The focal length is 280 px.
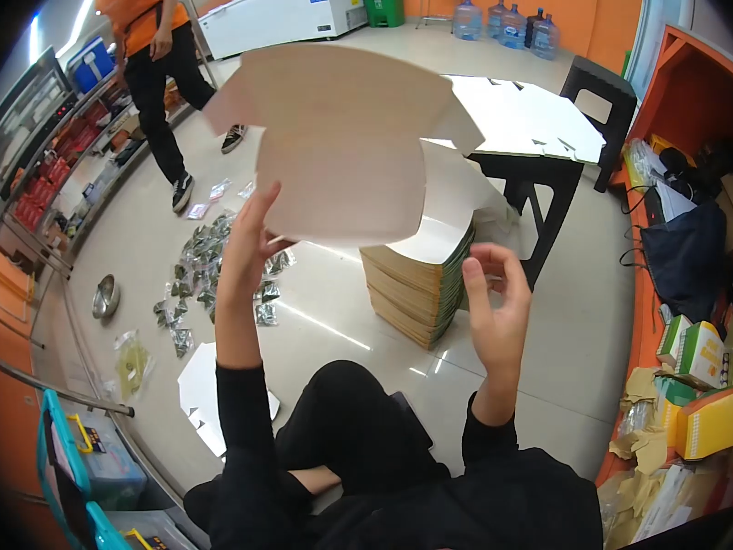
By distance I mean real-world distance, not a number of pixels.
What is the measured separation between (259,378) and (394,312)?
1.162ft

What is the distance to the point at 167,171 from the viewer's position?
1.071 m

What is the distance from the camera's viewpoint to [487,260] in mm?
257

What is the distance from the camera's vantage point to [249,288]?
0.292 metres

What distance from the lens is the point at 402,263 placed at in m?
0.422

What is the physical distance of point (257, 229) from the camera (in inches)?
10.86

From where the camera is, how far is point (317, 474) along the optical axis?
0.485 m

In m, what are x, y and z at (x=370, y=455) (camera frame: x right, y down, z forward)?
(0.005, 0.348, 0.461)

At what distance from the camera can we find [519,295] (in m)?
0.226

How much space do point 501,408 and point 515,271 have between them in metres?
0.144

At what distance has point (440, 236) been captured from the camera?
0.390 meters

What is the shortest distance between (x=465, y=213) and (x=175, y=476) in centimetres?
100.9

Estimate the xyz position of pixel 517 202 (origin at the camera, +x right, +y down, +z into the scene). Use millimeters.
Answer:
(500, -242, 814)

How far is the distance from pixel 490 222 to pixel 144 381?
3.724 ft

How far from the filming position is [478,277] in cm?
23.1

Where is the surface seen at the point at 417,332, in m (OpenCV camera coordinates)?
(0.112, 0.128, 0.606)
